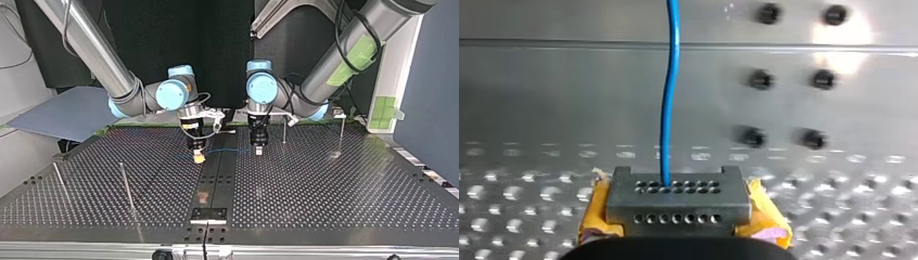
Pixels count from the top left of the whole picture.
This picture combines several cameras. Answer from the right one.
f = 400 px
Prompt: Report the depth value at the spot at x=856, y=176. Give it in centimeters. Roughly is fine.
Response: 21 cm

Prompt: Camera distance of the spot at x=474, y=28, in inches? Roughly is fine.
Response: 8 in

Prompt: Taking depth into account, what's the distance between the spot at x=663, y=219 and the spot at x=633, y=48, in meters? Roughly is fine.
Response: 0.11 m

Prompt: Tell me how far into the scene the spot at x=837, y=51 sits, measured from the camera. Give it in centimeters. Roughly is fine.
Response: 20 cm

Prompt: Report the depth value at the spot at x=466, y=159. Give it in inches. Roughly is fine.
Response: 8 in

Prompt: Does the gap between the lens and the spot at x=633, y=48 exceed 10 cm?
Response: Yep

